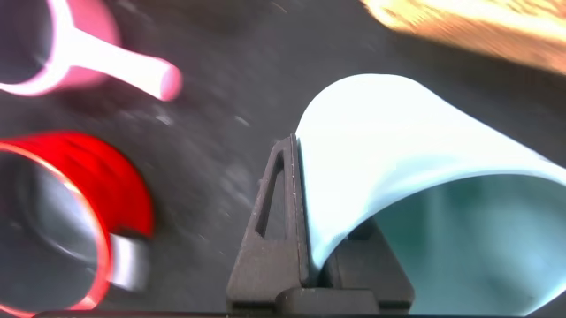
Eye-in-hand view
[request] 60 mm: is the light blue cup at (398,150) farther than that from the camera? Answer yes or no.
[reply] Yes
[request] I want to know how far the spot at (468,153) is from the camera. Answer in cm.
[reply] 7 cm
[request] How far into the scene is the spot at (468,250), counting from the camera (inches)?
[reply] 5 in
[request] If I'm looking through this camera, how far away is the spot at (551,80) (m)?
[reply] 0.20 m
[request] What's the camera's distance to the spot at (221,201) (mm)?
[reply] 257 mm
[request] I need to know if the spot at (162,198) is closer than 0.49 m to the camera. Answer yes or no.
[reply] Yes
